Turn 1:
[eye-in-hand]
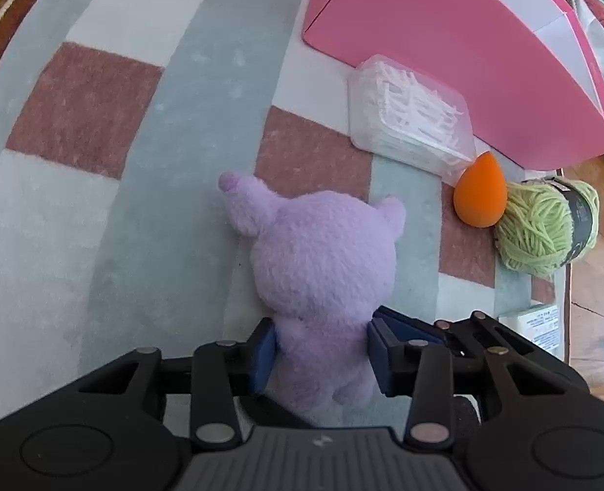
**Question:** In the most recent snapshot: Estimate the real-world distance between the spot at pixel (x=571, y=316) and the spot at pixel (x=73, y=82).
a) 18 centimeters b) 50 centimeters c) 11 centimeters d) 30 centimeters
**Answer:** b)

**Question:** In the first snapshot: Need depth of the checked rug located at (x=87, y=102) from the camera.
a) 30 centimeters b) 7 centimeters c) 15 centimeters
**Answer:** c)

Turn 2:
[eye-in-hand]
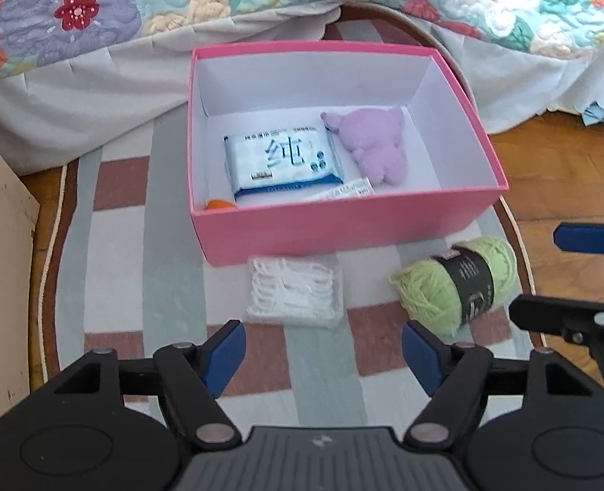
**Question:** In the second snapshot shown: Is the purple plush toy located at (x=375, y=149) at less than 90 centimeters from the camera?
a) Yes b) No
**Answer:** a)

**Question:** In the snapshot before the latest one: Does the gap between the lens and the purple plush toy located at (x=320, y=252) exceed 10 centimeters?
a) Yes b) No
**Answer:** a)

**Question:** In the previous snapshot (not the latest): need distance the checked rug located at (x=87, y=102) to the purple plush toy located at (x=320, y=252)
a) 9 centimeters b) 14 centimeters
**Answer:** b)

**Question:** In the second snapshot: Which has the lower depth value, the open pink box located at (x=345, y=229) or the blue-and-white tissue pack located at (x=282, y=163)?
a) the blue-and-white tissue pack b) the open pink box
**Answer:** b)

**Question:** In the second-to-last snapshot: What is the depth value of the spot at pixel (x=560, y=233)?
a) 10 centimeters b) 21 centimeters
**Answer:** b)

